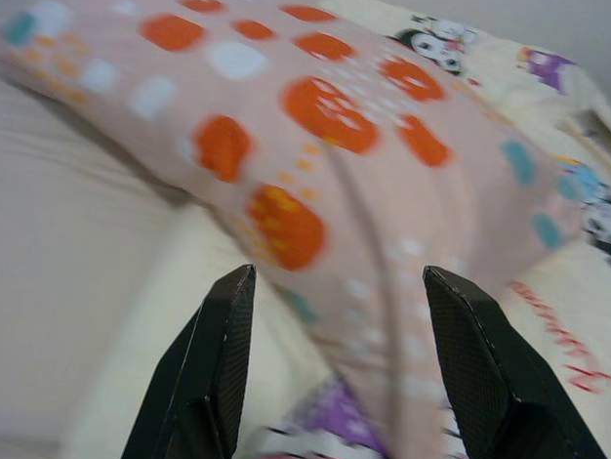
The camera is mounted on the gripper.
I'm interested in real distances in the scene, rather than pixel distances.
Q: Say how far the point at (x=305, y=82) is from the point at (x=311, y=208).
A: roughly 12.4 cm
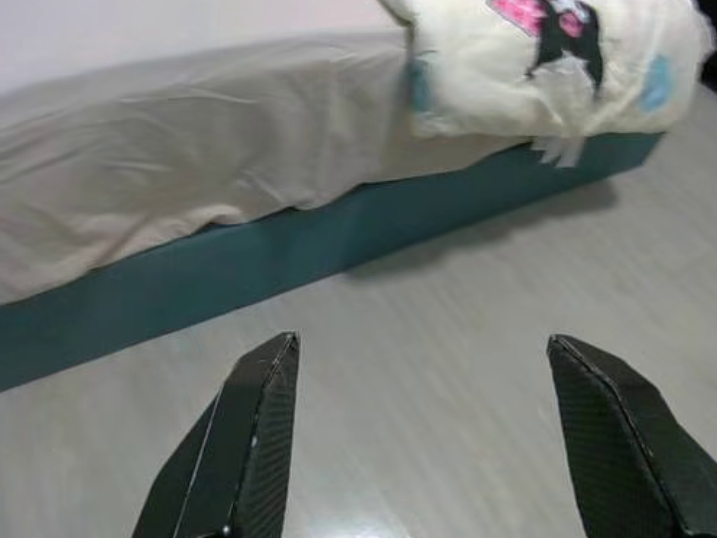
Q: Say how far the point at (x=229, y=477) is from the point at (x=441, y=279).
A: roughly 105.9 cm
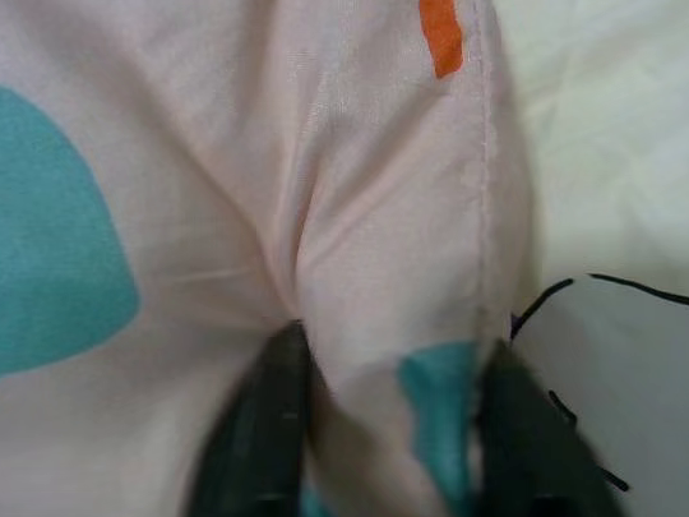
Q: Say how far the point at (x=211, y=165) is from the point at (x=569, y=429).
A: roughly 7.5 cm
